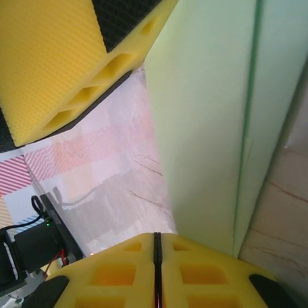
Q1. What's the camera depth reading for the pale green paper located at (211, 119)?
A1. 0.061 m

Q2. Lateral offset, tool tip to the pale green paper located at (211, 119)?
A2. right 0.012 m

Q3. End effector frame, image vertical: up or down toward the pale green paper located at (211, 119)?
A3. up

